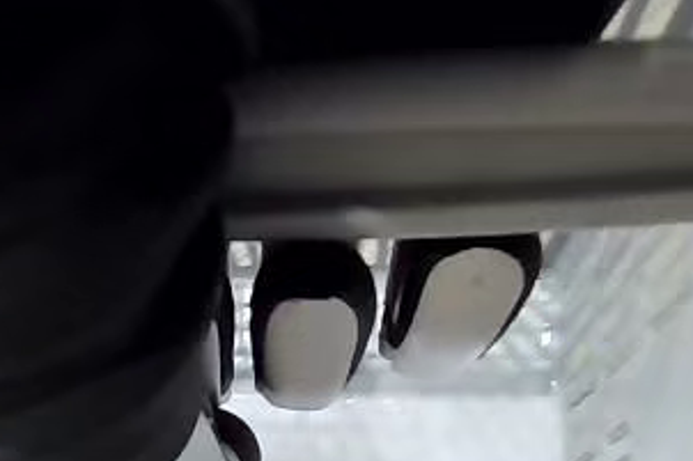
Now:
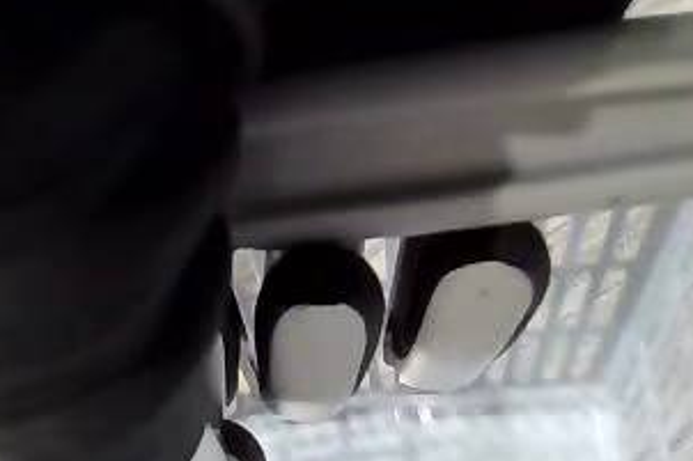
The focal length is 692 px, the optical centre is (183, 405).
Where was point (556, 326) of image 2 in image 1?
out of view
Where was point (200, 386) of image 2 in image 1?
on the gripper
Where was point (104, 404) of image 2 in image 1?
on the gripper
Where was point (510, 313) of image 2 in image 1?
on the gripper
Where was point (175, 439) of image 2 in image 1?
on the gripper
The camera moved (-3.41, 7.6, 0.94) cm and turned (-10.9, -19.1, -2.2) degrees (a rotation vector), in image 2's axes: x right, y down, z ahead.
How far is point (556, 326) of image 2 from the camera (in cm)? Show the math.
Match in image 1: out of view, so can't triangulate
Depth by eye ≈ 30.9 cm
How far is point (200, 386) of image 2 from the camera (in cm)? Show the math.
Match in image 1: it moves with the camera, so can't triangulate
Depth by eye ≈ 6.9 cm
